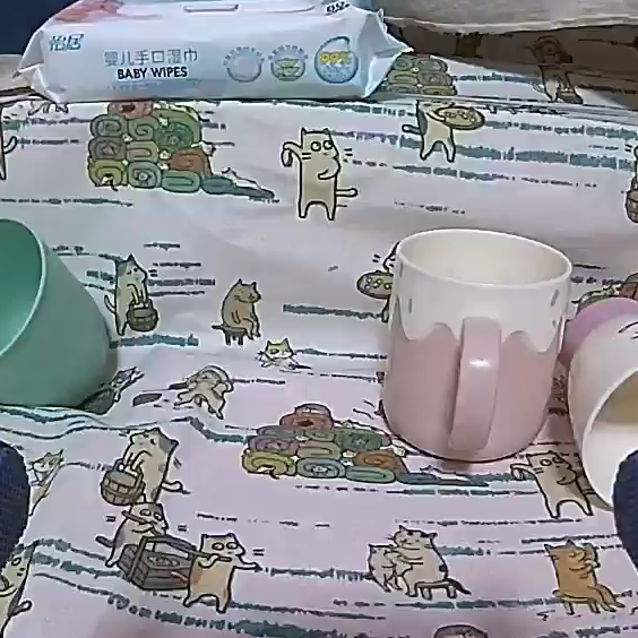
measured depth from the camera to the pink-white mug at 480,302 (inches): 11.3
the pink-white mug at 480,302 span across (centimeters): 7.9
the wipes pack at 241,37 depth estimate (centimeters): 36.9
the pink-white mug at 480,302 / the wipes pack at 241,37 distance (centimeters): 19.4
